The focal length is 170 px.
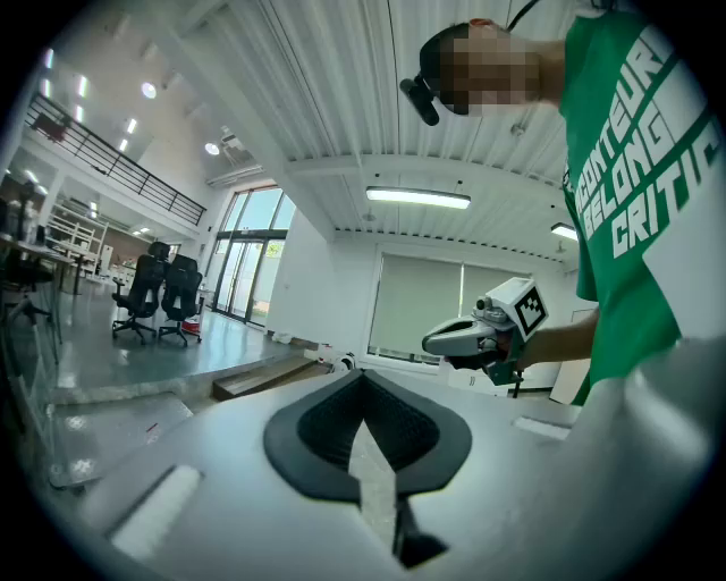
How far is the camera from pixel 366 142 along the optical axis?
1.484 metres

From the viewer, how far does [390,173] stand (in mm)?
1843

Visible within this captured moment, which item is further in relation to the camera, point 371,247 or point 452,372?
point 371,247

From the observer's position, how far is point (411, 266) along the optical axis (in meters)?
3.556

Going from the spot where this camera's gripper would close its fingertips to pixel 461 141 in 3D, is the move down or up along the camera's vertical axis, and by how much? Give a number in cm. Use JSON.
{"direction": "up", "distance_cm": 145.5}

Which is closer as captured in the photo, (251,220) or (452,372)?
(452,372)

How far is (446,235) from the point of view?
10.163ft

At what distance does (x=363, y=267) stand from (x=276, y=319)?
2338 mm

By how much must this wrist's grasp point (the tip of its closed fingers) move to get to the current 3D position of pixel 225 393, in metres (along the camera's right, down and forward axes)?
(-1.353, 1.003, 1.154)

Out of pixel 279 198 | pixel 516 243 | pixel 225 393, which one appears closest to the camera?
pixel 225 393

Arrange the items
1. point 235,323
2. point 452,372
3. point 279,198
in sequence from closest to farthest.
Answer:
point 452,372 → point 235,323 → point 279,198

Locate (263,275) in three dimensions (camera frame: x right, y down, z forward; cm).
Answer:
(-271.5, -32.0, 439.7)

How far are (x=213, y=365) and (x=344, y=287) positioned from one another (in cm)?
261.4

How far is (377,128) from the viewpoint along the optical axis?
127.7cm

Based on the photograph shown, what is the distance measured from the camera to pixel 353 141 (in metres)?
1.374

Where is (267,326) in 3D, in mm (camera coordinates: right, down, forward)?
(-2229, 941, 3713)

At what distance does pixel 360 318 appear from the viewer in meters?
3.393

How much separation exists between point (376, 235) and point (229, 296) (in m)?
4.610

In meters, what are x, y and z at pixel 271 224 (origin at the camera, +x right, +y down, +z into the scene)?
(-2.670, -1.871, 4.613)

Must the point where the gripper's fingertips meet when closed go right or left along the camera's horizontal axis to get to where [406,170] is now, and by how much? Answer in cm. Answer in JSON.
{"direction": "right", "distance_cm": 48.6}

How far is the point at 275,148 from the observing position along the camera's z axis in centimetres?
154.7

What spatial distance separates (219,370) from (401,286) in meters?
3.276

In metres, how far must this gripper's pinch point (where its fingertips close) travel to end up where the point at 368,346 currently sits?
3.425

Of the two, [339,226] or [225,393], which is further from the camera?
[339,226]

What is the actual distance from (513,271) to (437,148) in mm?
3306

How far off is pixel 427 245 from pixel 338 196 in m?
2.025

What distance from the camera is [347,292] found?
11.586 feet
